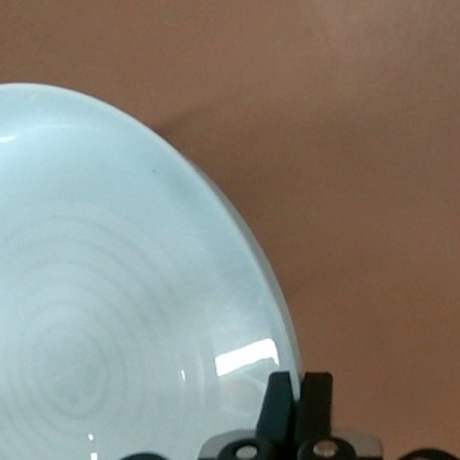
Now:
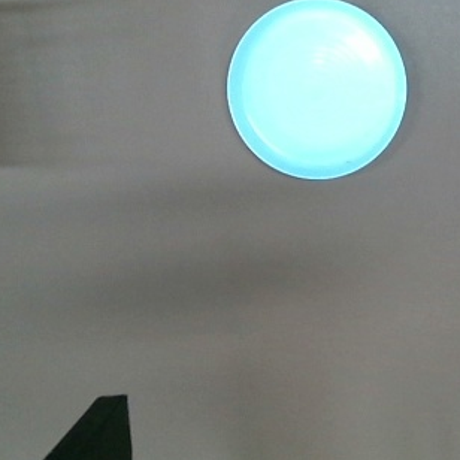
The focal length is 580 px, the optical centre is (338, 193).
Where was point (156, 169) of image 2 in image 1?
[347, 279]
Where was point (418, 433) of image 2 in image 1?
out of view
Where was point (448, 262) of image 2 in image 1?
out of view
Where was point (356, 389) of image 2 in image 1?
out of view
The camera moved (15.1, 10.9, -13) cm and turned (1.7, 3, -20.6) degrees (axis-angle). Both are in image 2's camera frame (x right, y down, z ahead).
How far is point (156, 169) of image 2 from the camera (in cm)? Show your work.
Same point in image 1: (347, 279)
Lens distortion: small
Corrected for the turn = (347, 279) rotated by (-1.7, -3, 20.6) degrees = (283, 289)
Disparity in x = 283 - 156 = 127 px
Pixels from centre = 283 - 338 = -55 px
Depth = (focal length × move right - pixels from centre × move ahead) / disparity = (580 × 15.1 - (-55) × (-13)) / 127 = (8758 - 715) / 127 = 8043 / 127 = 63.3 cm
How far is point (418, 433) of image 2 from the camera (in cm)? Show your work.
Same point in image 1: out of view, so can't triangulate
Depth by eye ≈ 68.8 cm
